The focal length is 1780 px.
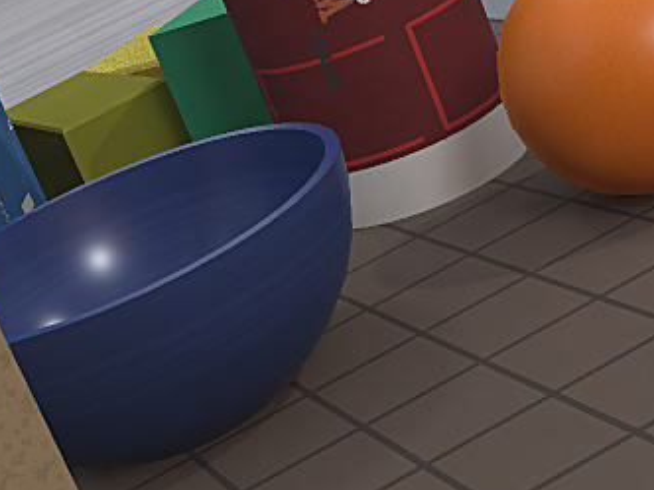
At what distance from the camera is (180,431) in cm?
34.5

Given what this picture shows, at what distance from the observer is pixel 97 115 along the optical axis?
544mm

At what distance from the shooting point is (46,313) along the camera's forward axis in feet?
1.34

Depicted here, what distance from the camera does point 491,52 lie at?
1.485 feet

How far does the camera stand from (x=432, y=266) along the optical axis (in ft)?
1.34

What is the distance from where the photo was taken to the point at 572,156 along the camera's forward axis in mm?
380
